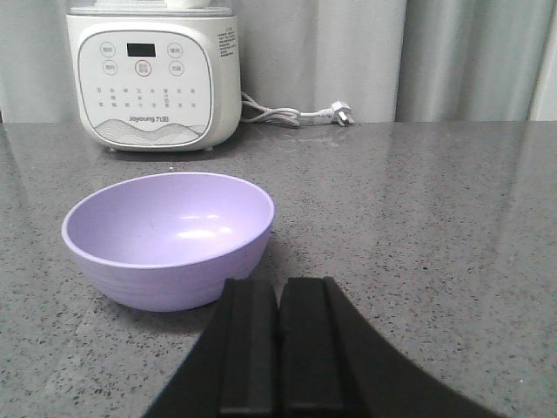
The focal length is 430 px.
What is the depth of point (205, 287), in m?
0.246
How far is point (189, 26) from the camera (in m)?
0.476
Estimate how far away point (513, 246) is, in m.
0.361
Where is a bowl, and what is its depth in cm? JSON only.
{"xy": [159, 239], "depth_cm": 32.6}
